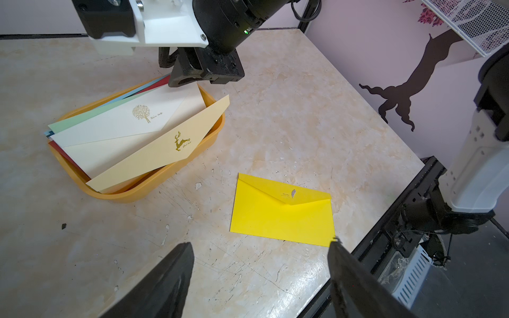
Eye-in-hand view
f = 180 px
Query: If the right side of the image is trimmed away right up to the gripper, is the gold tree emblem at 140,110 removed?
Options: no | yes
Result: no
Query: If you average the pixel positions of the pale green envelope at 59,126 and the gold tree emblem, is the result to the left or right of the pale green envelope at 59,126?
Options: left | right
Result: right
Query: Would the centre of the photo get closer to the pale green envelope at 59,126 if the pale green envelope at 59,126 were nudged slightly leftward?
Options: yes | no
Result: no
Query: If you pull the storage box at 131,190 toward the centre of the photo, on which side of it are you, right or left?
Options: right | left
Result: right
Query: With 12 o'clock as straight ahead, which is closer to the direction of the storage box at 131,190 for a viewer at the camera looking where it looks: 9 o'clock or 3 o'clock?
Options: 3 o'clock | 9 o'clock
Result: 9 o'clock
